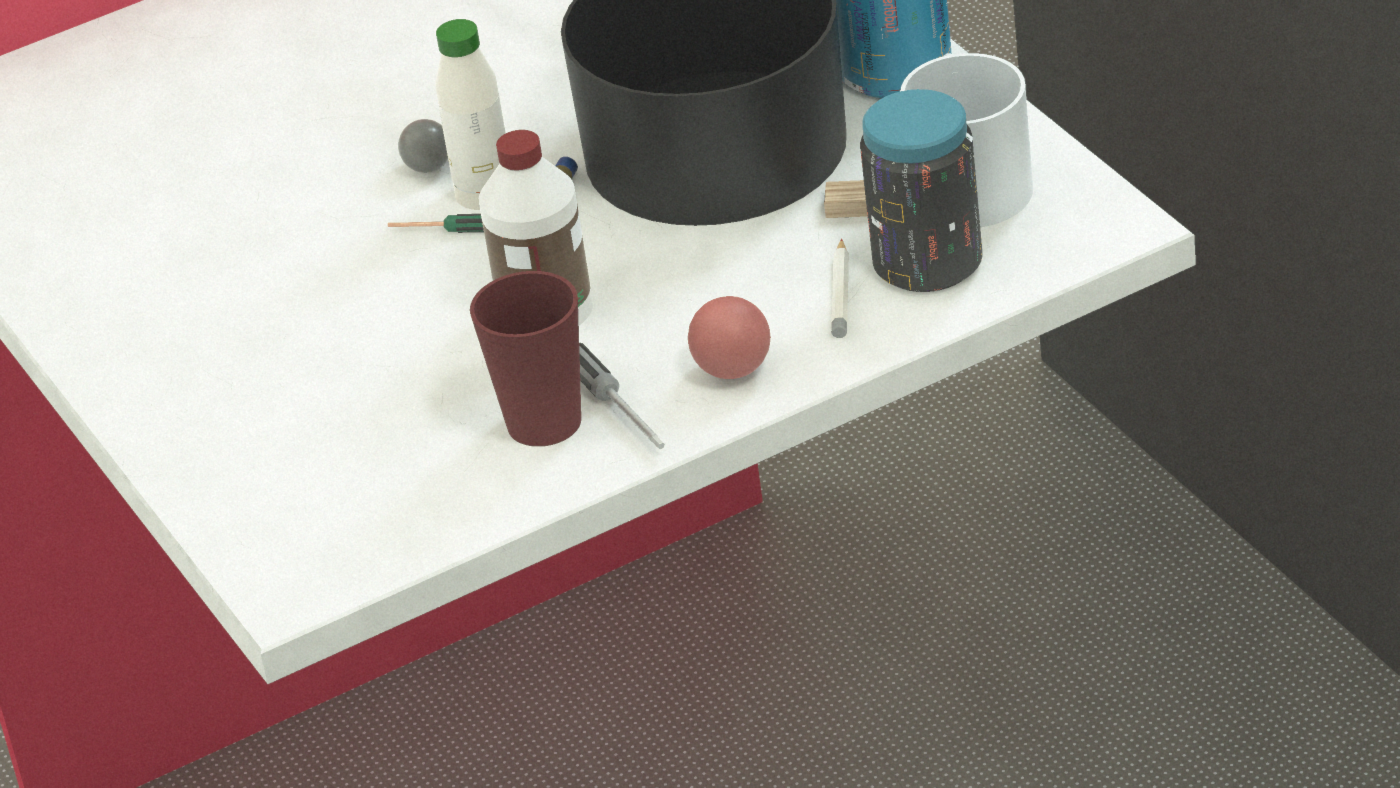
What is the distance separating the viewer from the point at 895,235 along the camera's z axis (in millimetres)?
2910

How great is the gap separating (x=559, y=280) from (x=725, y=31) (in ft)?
1.310

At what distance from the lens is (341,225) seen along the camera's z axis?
308.4 centimetres

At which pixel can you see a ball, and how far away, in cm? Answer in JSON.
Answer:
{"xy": [423, 146], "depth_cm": 309.7}

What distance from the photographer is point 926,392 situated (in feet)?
13.430

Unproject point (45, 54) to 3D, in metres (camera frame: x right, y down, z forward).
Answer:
(-0.514, -0.267, 3.313)

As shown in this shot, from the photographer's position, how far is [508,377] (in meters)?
2.812

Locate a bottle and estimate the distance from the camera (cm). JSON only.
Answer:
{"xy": [467, 109], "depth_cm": 302.4}

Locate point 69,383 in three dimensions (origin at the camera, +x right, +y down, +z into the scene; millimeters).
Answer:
(-444, -7, 2969)

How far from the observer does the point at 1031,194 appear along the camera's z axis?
3.014 m

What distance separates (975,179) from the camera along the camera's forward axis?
2.914 meters

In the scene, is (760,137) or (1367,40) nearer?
(760,137)

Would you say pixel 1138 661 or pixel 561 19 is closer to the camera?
pixel 561 19

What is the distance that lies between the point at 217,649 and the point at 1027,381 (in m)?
0.857

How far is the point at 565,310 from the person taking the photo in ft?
9.306

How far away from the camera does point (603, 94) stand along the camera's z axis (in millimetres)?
2993

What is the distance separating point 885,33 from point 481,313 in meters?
0.439

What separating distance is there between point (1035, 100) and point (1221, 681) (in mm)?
574
